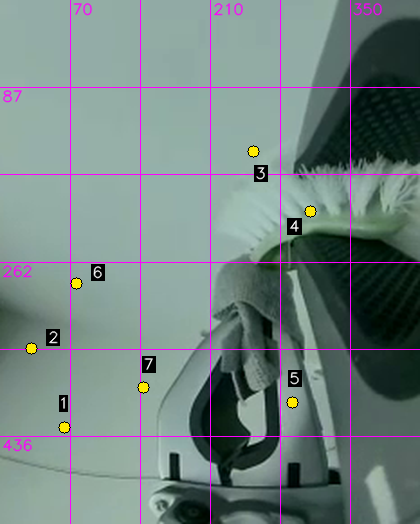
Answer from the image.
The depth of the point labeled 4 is 10.1 centimeters.
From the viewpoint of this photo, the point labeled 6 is 112.9 centimeters away.
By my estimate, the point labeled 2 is 149.1 centimeters from the camera.
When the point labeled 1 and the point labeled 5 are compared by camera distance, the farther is the point labeled 1.
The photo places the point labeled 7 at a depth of 147.1 centimeters.
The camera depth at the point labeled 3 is 57.4 centimeters.
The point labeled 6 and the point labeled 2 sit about 77.2 centimeters from each other.
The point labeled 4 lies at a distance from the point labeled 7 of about 159.7 centimeters.
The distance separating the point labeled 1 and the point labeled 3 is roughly 163.6 centimeters.
